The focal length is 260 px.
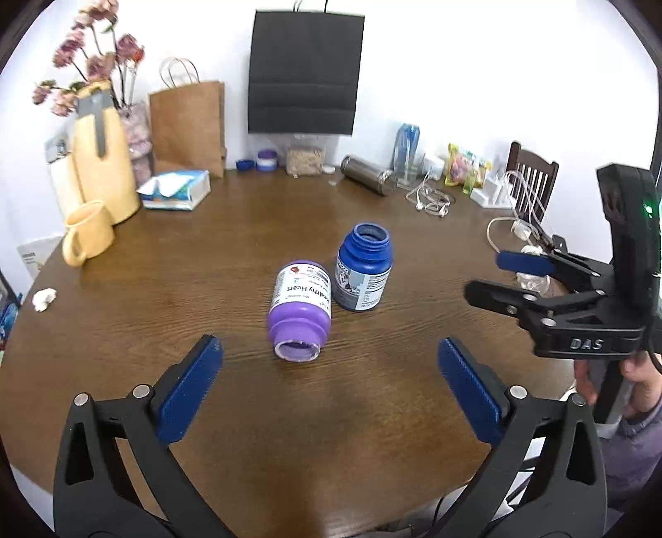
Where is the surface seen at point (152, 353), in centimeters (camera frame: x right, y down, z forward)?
(-20.5, 10.4, 23.3)

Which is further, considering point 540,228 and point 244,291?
point 540,228

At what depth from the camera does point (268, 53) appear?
17.02 inches

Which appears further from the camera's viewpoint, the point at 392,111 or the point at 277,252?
the point at 392,111

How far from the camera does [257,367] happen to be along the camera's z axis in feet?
0.815

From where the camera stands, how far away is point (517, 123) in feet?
2.550

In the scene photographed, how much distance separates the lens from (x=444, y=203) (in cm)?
67.0

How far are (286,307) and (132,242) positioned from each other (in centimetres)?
37.3

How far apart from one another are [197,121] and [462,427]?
81.1cm

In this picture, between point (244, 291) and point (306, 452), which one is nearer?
point (306, 452)

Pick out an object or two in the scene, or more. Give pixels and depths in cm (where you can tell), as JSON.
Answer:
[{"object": "matte black paper bag", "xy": [304, 75], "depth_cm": 48.4}, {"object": "deep-blue plastic bottle", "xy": [363, 269], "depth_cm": 27.9}, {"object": "pale-yellow ceramic mug", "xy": [88, 233]}, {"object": "plain tan kraft-paper bag", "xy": [188, 126], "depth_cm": 54.0}, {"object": "glossy brown wood-grain tabletop", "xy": [232, 248], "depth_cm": 39.7}, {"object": "grey handle", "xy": [100, 130]}]

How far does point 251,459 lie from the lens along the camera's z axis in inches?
6.73

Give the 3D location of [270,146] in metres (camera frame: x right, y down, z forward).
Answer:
(-0.171, -0.348, 0.688)

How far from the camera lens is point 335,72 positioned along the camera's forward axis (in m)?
0.482

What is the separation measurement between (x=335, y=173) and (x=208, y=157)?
0.369m

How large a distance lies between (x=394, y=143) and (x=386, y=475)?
86.4 cm

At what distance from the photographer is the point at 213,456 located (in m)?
0.165

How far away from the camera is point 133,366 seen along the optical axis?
0.698 ft
